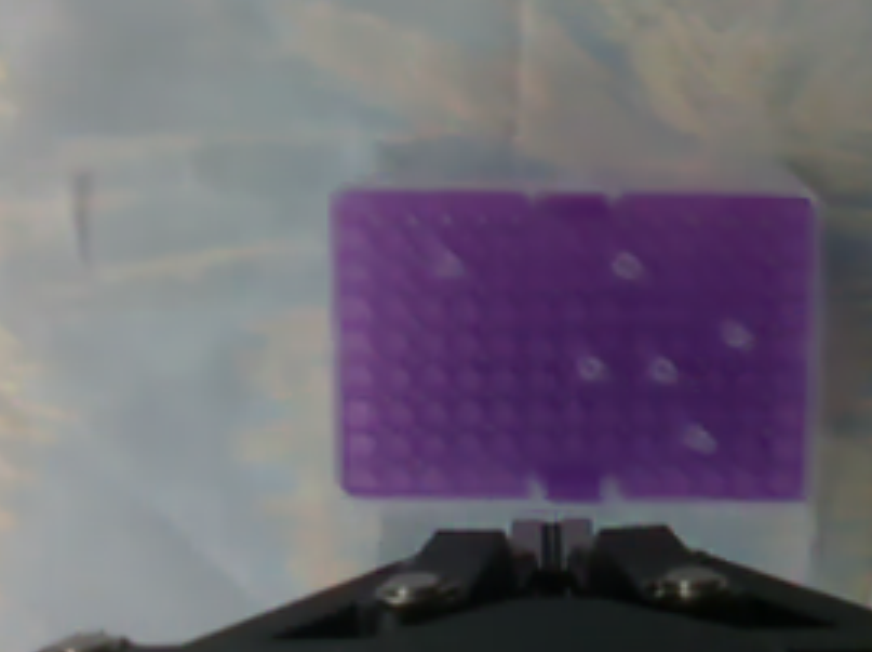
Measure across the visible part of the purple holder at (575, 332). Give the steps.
True span ≈ 11.7 cm
Edge pixels: (339, 343), (809, 350)
Span in the image = √((809 − 339)² + (350 − 343)²) = 470 px
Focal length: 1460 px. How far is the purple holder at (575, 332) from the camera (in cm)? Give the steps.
Depth = focal length × true span ÷ span in the image = 1460 × 11.7 ÷ 470 = 36.3 cm
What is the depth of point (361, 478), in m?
0.37
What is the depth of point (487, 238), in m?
0.36
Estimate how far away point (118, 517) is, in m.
0.42
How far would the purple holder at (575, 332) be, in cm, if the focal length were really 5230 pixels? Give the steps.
Depth = focal length × true span ÷ span in the image = 5230 × 11.7 ÷ 470 = 130.2 cm
